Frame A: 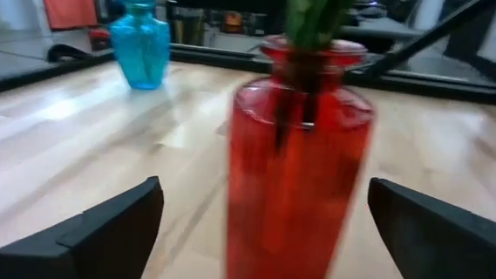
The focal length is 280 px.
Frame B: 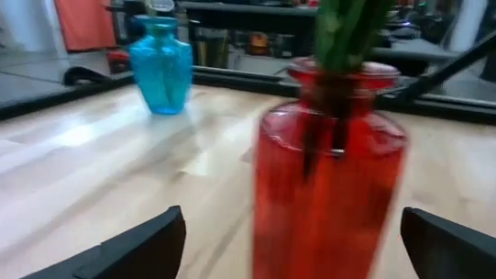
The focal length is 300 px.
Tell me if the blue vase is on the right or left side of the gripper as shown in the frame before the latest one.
left
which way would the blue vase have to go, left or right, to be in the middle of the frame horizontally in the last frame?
right
